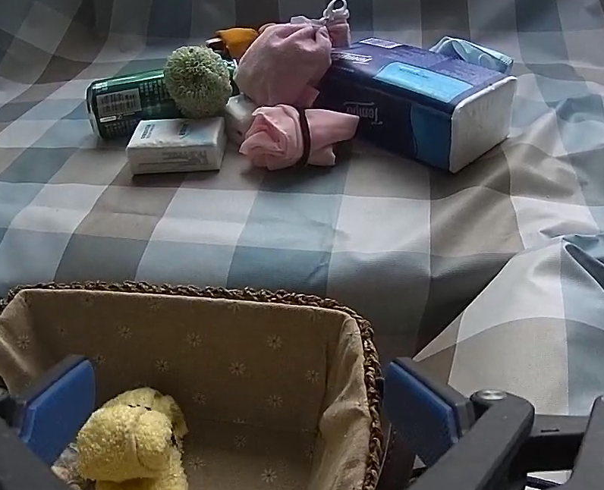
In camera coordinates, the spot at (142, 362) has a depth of 14 inches.
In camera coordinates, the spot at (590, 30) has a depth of 24 inches.
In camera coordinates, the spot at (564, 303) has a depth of 11 inches.
